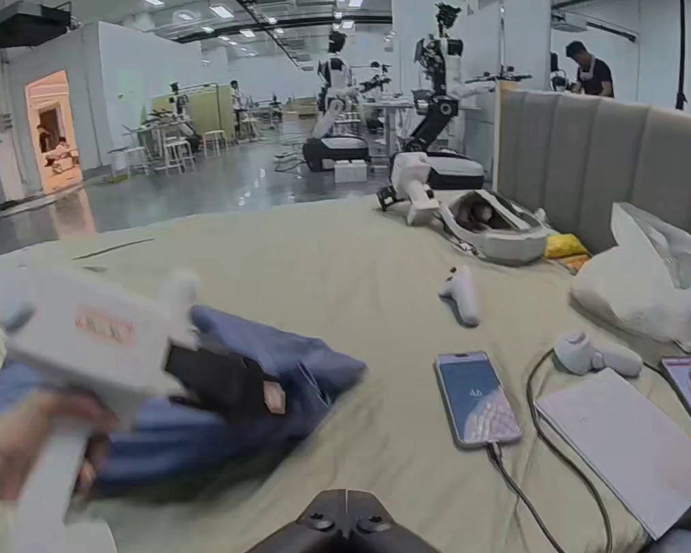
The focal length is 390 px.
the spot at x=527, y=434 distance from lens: 0.37 m
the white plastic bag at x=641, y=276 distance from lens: 0.51 m
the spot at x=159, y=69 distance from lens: 6.53 m
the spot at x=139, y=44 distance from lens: 6.06 m
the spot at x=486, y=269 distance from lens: 0.73 m
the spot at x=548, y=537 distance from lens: 0.26 m
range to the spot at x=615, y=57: 7.16 m
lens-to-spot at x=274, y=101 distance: 6.71 m
